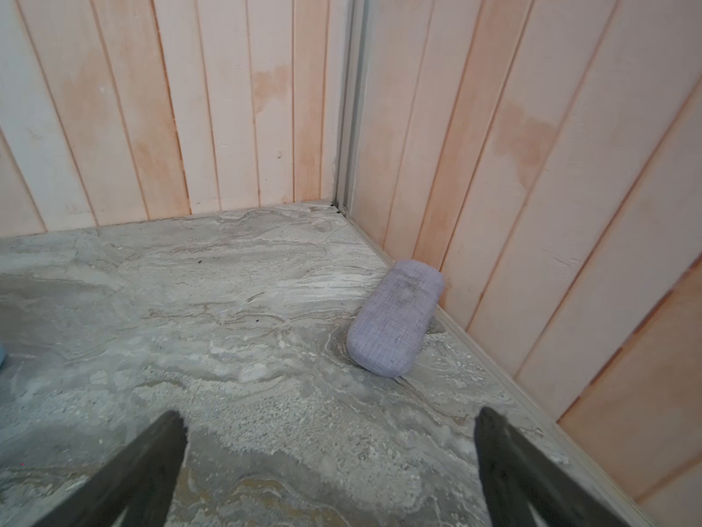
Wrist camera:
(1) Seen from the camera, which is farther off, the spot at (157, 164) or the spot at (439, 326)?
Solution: The spot at (157, 164) is further away.
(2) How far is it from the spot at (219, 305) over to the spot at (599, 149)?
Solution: About 36.6 cm, straight-line.
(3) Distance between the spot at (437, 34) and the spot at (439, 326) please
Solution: I get 32.3 cm.
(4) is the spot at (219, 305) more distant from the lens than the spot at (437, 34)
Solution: No
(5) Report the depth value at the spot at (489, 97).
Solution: 32.0 cm, roughly.
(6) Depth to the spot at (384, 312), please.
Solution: I'd estimate 27.8 cm.
